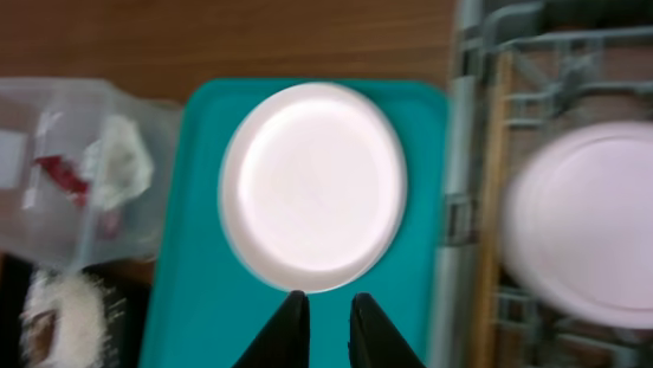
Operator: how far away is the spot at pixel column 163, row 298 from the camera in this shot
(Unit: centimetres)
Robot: That's 43.0 cm.
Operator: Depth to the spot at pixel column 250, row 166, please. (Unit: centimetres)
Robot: 38.0 cm or so.
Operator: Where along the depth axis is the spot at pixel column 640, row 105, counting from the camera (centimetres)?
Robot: That's 25.2 cm.
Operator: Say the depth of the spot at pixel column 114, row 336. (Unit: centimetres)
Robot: It's 47.0 cm away.
